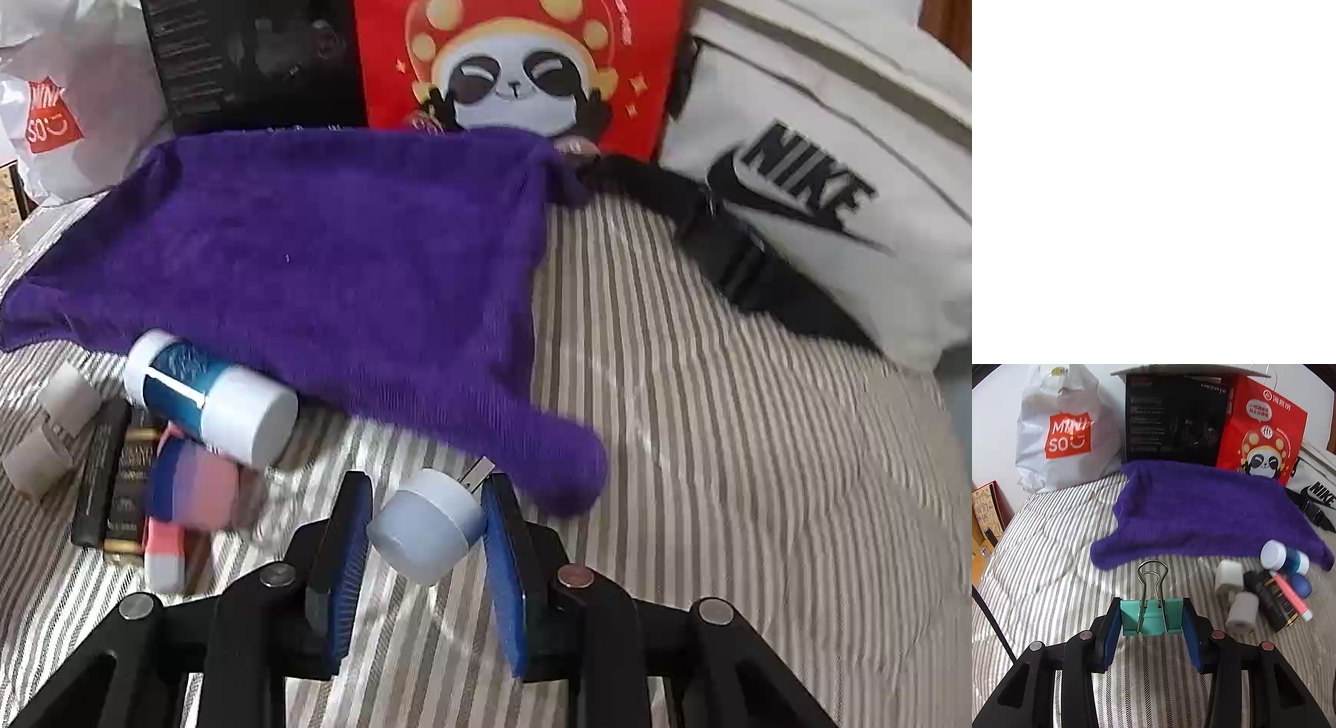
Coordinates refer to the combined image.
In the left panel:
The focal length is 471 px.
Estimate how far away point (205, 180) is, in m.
0.35
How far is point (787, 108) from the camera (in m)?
0.19
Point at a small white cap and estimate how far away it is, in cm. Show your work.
Location: (426, 525)
Endpoints: (394, 492), (464, 557)
Apparent span = √((464 - 394)² + (557 - 492)²) = 96 px
Physical span ≈ 2.3 cm
Depth = focal length × physical span / apparent span = 471 × 2.3 / 96 = 11.3 cm
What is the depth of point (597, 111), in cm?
28.8
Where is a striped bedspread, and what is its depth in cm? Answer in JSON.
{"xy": [723, 498], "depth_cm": 16.6}
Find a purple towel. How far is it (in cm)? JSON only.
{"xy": [341, 261], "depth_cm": 26.4}
